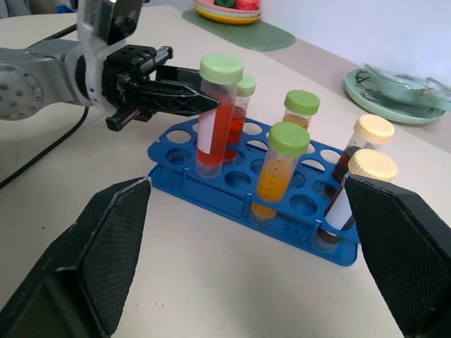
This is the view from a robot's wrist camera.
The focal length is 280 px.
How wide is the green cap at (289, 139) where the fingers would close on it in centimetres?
3.2 cm
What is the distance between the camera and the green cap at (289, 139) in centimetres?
22.6 cm
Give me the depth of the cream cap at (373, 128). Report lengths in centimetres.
25.5 cm
